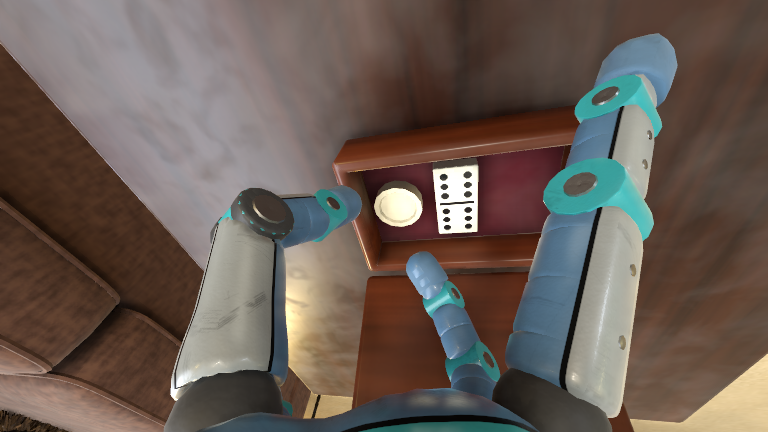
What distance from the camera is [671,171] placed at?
151mm

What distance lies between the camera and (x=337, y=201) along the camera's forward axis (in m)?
0.099

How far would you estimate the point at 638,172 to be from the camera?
0.055 metres

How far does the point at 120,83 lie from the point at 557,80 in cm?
23.9

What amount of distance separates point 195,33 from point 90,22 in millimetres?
58

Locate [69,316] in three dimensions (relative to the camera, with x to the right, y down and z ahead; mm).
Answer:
(-471, 151, 417)

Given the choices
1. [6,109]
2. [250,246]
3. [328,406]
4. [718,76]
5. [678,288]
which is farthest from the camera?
[328,406]

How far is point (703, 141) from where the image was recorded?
140 millimetres

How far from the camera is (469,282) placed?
6.75 inches

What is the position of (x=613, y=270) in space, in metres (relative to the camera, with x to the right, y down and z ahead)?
(0.037, 0.009, 0.045)

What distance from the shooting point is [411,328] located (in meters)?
0.163

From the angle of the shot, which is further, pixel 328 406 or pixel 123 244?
pixel 328 406

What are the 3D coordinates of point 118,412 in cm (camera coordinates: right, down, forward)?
(-46.1, 34.1, 48.3)

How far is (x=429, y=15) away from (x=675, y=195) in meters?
0.170

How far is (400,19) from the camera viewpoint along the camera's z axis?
12.6cm

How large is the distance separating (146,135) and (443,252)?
0.691 ft

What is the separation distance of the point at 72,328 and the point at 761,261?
767mm

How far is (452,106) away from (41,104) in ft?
2.132

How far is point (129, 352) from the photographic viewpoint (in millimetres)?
489

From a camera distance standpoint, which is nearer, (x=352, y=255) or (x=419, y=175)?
(x=419, y=175)

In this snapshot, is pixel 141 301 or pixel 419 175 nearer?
pixel 419 175

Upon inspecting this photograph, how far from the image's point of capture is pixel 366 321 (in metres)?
0.172

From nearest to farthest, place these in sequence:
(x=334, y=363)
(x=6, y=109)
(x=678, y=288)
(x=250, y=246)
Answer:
(x=250, y=246)
(x=678, y=288)
(x=334, y=363)
(x=6, y=109)
